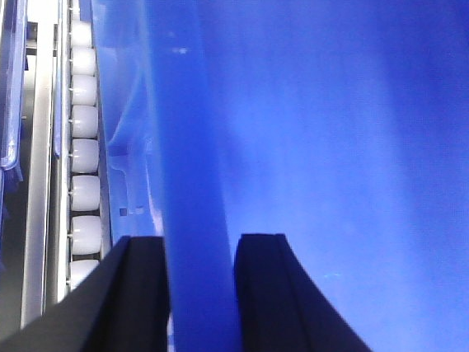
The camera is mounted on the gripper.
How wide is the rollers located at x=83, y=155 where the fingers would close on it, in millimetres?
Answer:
23mm.
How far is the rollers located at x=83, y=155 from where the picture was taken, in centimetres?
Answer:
34.6cm.
